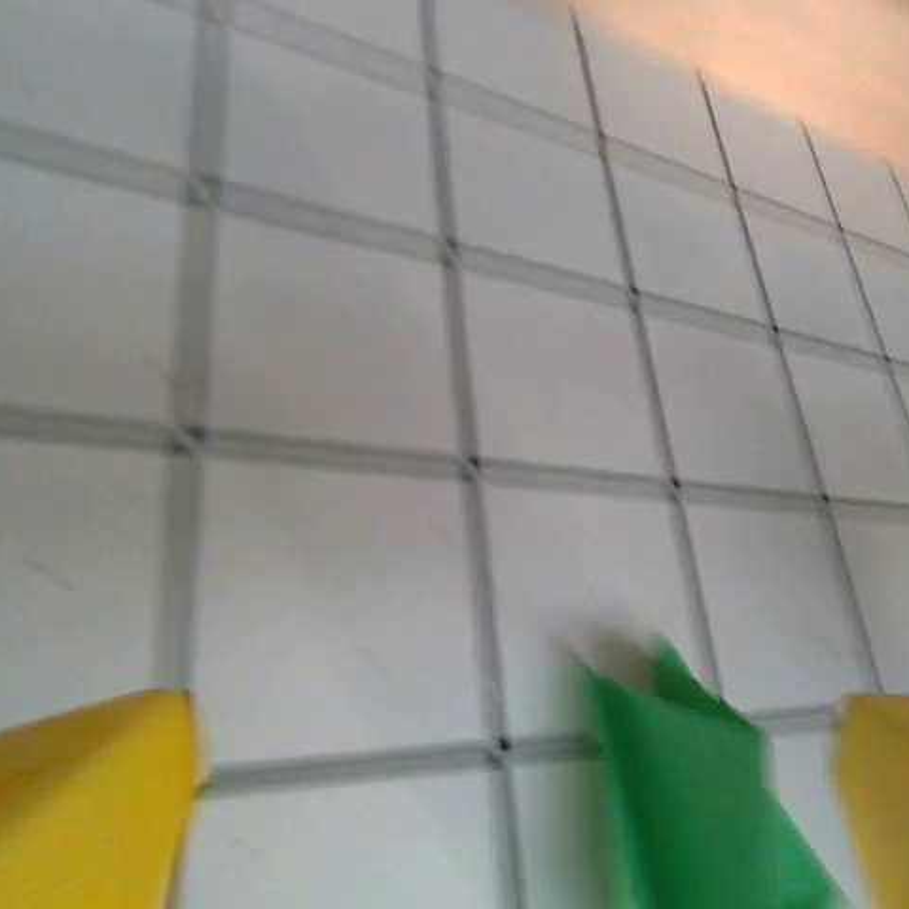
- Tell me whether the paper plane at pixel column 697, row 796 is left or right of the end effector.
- right
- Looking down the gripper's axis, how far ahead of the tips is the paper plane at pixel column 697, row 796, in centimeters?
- 10.4 cm
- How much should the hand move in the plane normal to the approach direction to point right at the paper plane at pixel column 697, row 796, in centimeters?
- 6.2 cm to the right / 13.9 cm down
